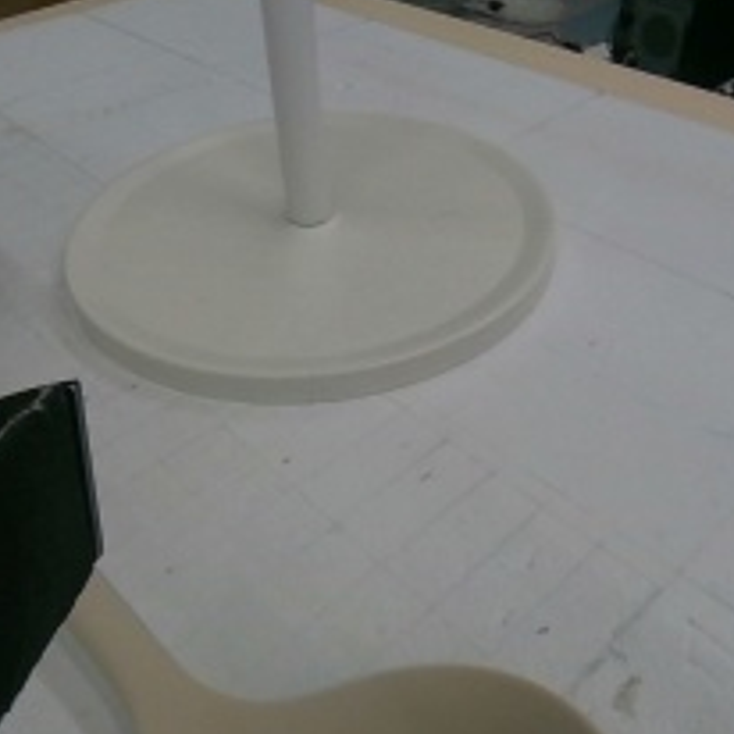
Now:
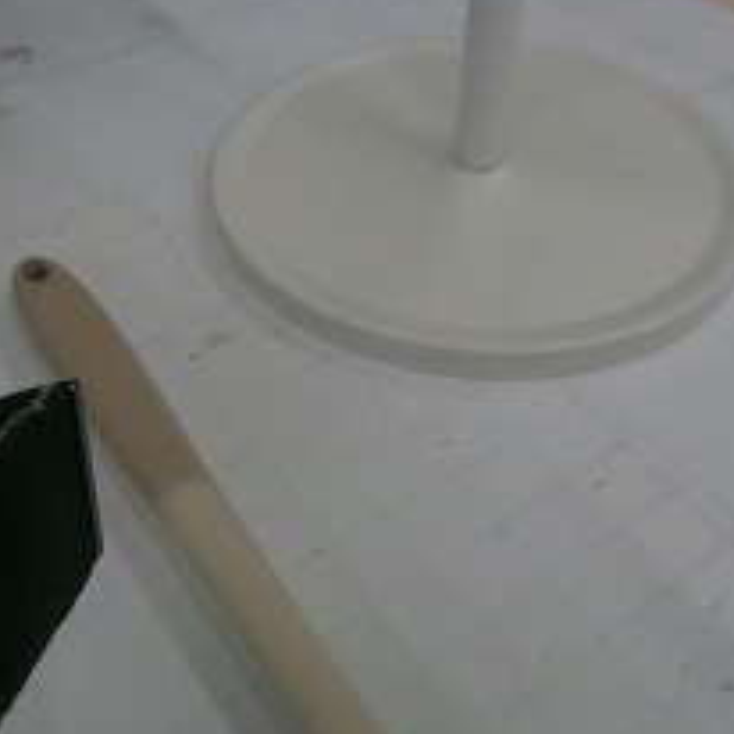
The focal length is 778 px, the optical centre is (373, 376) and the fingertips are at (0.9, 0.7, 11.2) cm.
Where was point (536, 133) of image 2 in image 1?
[359, 188]
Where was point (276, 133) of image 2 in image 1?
[124, 216]
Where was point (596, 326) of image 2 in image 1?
[415, 341]
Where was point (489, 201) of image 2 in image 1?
[318, 249]
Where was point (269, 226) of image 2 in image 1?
[117, 295]
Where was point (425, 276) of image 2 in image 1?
[260, 319]
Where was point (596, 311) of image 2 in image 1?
[415, 329]
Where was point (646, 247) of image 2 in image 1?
[459, 271]
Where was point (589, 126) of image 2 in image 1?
[407, 177]
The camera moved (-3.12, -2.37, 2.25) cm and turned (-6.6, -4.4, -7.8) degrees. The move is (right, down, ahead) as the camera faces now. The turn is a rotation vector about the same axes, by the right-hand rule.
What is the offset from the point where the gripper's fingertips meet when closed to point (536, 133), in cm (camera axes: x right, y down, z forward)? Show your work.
In image 1: (359, 188)
Lens distortion: small
Corrected for the turn = (359, 188) rotated by (6.6, 4.4, 7.8) degrees = (452, 94)
Disparity in x = 452 - 536 = -84 px
Pixels from centre = 452 - 373 = 79 px
Depth = (focal length · move right - pixels from centre · move ahead) / disparity = (778 · (-3.12) - 79 · 2.25) / (-84) = (-2427.36 - 177.75) / (-84) = -2605.11 / (-84) = 31.0 cm
Right of the camera = (x - centre x) · depth / focal length = (536 - 373) · 31.0 / 778 = 6.5 cm
Down from the camera = (y - centre y) · depth / focal length = (133 - 376) · 31.0 / 778 = -9.7 cm
Offset = (right, down, depth) - fingertips = (6.5, -9.7, 31.0) - (0.9, 0.7, 11.2) = (5.6, -10.4, 19.8) cm
Is that point where the fingertips would close? no
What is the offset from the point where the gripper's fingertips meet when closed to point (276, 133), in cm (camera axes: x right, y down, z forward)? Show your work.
In image 1: (124, 216)
Lens distortion: small
Corrected for the turn = (124, 216) rotated by (6.6, 4.4, 7.8) degrees = (211, 95)
Disparity in x = 211 - 276 = -65 px
Pixels from centre = 211 - 373 = -162 px
Depth = (focal length · move right - pixels from centre · move ahead) / disparity = (778 · (-3.12) - (-162) · 2.25) / (-65) = (-2427.36 - (-364.5)) / (-65) = -2062.86 / (-65) = 31.7 cm
Right of the camera = (x - centre x) · depth / focal length = (276 - 373) · 31.7 / 778 = -4.0 cm
Down from the camera = (y - centre y) · depth / focal length = (133 - 376) · 31.7 / 778 = -9.9 cm
Offset = (right, down, depth) - fingertips = (-4.0, -9.9, 31.7) - (0.9, 0.7, 11.2) = (-4.9, -10.6, 20.5) cm
Is that point where the fingertips would close? no
